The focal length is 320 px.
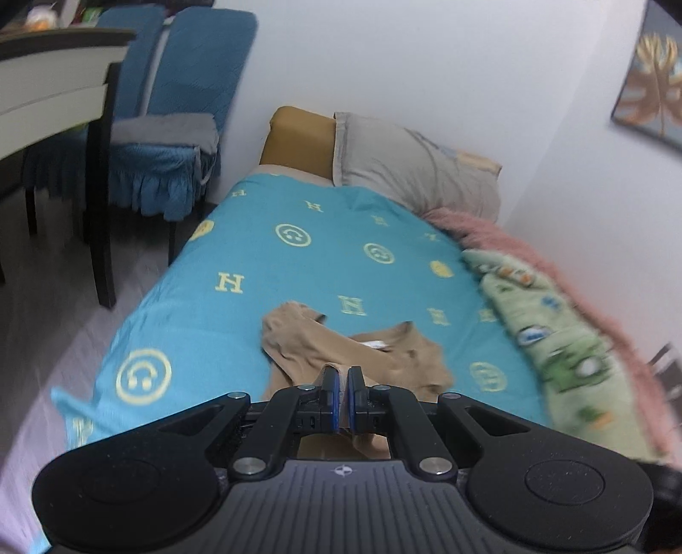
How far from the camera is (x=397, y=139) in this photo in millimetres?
973

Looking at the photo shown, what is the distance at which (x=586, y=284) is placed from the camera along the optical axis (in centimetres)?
84.3

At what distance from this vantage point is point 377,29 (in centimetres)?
84.9

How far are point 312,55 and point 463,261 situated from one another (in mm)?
914

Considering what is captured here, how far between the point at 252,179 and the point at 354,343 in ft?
2.07

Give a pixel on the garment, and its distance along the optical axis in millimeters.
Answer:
[299,336], 366 millimeters

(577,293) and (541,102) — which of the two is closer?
(577,293)

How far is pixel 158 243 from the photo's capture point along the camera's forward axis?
1.07 meters

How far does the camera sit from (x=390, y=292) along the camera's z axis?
0.62 m

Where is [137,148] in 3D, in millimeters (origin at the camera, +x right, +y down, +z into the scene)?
(-594, -429, 705)

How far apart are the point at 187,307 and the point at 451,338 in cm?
46.5

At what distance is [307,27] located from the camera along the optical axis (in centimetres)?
84.3

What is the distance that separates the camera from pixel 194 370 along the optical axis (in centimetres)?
33.9

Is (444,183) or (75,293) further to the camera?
(444,183)

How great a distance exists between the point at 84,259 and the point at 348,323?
1018 millimetres

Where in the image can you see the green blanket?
[554, 332]

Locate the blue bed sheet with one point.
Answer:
[256,255]

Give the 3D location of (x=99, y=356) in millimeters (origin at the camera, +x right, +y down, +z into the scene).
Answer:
(-653, 158, 659)

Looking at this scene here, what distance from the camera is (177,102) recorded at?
932 mm

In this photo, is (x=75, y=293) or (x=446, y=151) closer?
(x=75, y=293)
